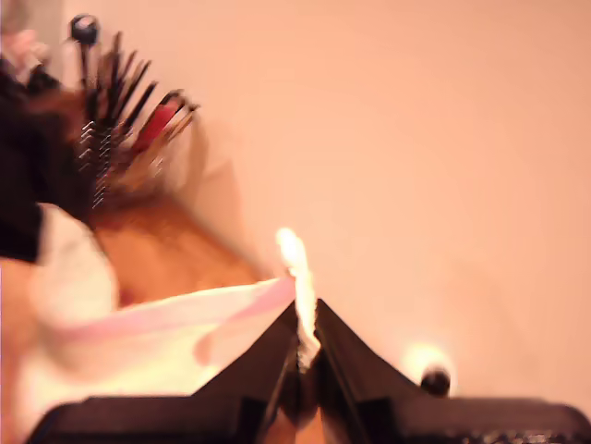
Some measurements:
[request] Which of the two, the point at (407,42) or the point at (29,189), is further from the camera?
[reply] The point at (407,42).
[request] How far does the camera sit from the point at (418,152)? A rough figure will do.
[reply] About 53 cm.
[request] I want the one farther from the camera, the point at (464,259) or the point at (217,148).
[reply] The point at (217,148).
